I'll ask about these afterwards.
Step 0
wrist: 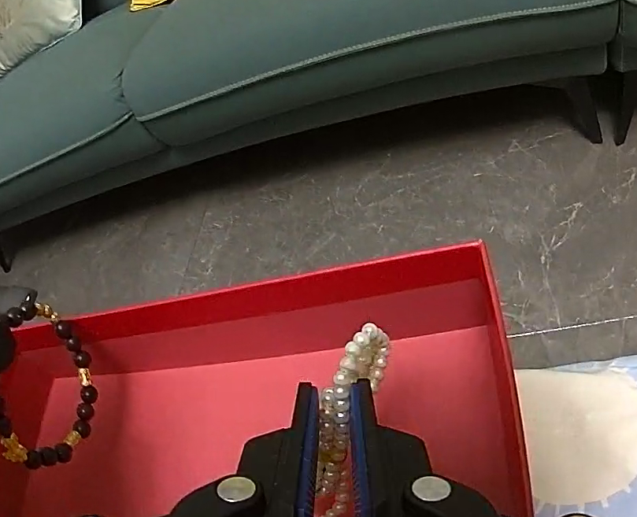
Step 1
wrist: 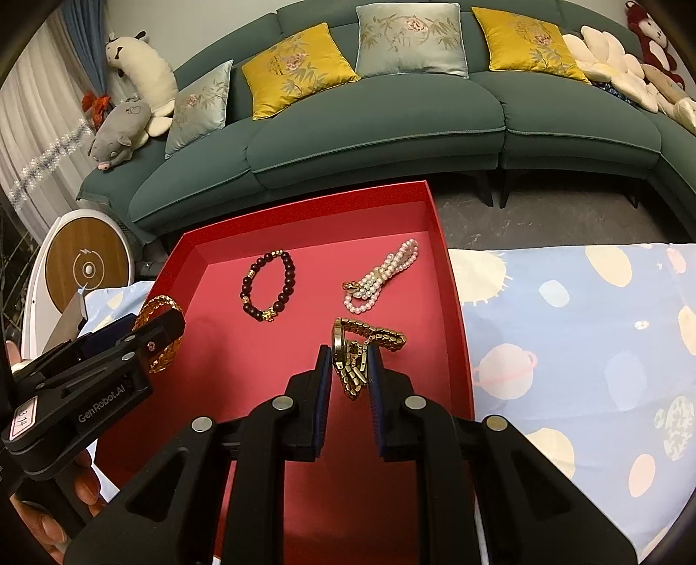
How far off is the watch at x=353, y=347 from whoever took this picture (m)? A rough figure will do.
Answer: 0.13
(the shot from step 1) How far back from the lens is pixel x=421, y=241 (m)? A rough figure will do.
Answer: 0.21
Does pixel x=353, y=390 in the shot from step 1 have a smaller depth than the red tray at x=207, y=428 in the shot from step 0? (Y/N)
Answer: Y
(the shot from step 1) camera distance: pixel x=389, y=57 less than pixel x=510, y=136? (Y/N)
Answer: N
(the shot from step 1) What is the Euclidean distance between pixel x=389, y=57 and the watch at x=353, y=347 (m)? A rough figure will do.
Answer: 1.02
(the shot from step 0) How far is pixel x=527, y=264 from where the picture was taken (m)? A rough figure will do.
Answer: 0.63
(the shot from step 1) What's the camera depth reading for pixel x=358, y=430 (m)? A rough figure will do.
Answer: 0.13
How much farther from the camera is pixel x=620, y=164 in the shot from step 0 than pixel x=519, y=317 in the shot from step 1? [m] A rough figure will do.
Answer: 0.52
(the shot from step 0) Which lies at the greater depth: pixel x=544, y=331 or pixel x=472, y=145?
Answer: pixel x=472, y=145
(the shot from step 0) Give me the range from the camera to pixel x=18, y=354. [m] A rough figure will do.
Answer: 0.22
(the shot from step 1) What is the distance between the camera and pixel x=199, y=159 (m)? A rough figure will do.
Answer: 0.75
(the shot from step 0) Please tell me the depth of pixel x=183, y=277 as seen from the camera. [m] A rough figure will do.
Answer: 0.87
